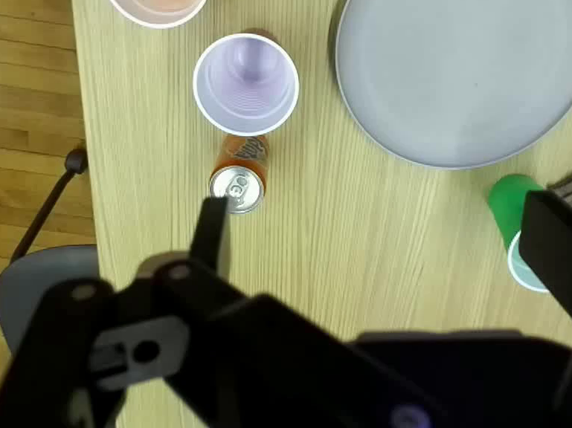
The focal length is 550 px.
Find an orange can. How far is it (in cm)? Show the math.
Location: (237, 177)
Edges: (212, 171), (266, 176)
Span in the image = √((266 - 212)² + (176 - 171)²) = 54 px
Real span ≈ 5.3 cm
Distance from the camera = focal length · real span / span in the image = 550 · 5.3 / 54 = 54.0 cm
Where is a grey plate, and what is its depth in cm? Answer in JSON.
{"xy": [468, 35], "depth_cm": 55.9}
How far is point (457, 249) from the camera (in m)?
0.656
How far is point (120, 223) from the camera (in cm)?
67.2
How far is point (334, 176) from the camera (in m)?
0.630
